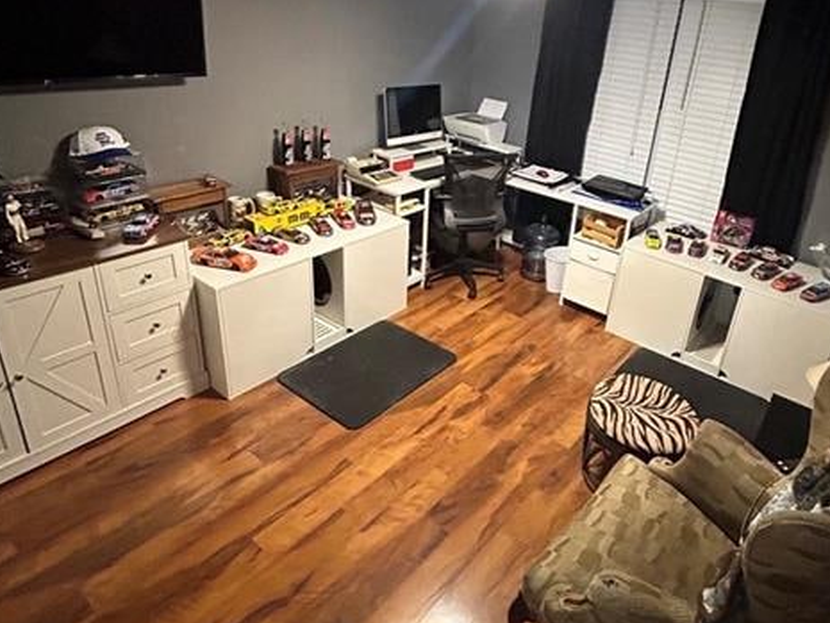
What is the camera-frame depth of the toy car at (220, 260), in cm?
236.3
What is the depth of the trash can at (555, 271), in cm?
345.7
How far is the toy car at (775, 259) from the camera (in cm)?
280.7
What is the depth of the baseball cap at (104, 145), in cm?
211.7
